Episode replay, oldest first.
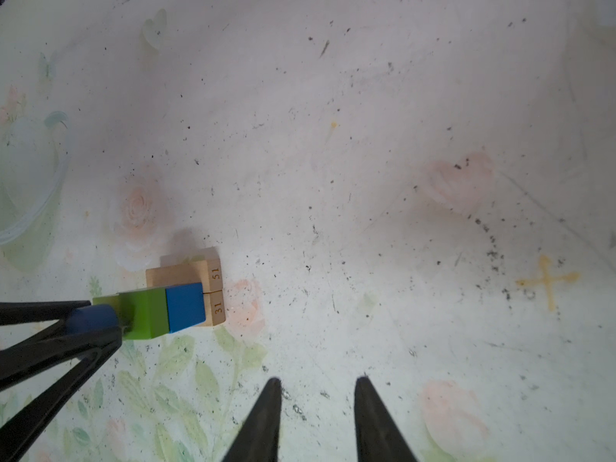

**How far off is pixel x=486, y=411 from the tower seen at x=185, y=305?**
approximately 205 millimeters

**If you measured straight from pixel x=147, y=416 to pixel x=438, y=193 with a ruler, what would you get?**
approximately 326 millimeters

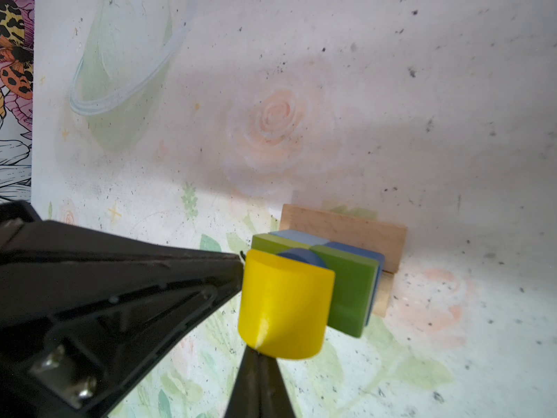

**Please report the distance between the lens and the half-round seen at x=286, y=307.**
approximately 77 millimeters

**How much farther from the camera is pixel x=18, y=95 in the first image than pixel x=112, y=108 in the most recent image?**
86 millimeters

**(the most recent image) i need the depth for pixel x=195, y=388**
approximately 221 millimeters

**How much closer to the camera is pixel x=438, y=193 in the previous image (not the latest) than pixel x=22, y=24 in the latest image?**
273 millimeters

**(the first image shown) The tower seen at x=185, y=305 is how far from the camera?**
approximately 194 millimeters

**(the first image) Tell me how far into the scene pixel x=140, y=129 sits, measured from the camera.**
approximately 267 millimeters

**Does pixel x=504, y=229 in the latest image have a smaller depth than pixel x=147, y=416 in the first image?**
yes

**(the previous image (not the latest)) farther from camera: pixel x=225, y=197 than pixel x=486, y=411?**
yes

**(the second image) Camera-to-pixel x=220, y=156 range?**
approximately 208 millimeters

